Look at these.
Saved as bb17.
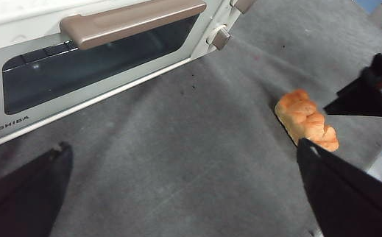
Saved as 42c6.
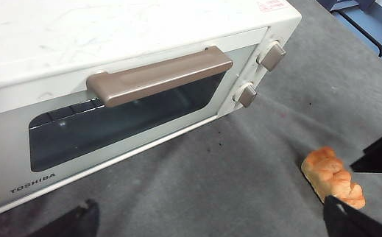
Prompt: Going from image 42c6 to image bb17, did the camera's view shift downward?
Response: yes

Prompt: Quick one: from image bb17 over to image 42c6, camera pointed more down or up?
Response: up

